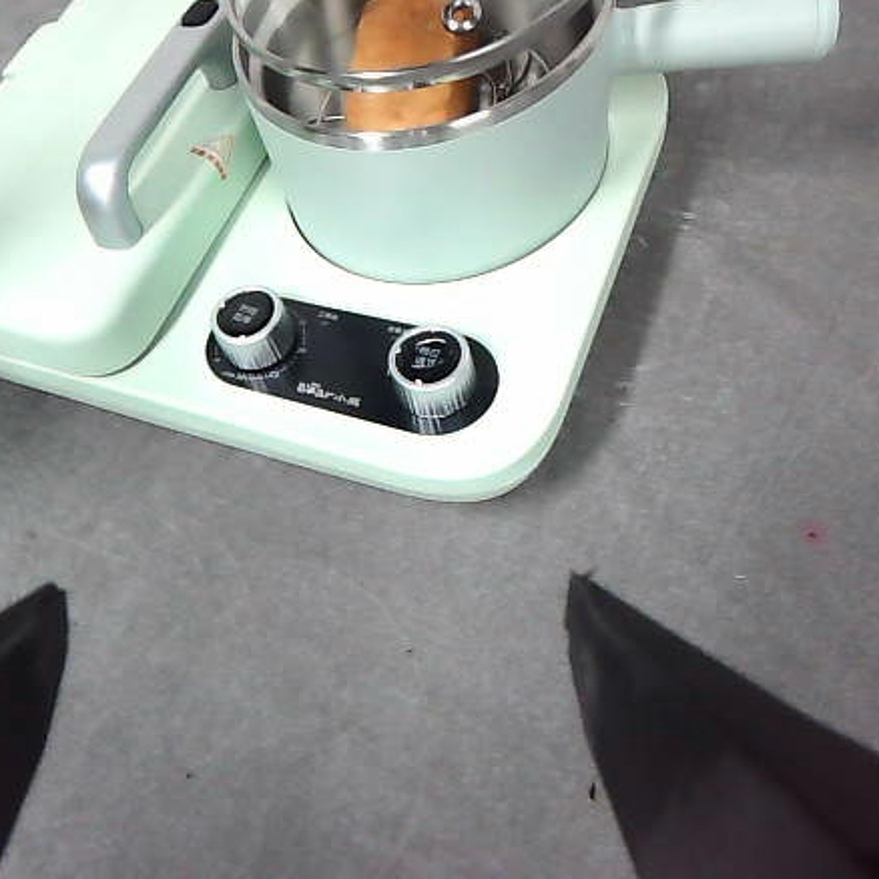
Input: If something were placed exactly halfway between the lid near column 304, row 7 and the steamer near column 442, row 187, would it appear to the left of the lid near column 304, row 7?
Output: No.
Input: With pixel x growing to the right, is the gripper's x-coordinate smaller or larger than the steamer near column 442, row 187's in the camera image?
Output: Smaller.
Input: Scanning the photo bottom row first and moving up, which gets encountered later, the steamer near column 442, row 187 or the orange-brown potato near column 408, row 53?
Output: The orange-brown potato.
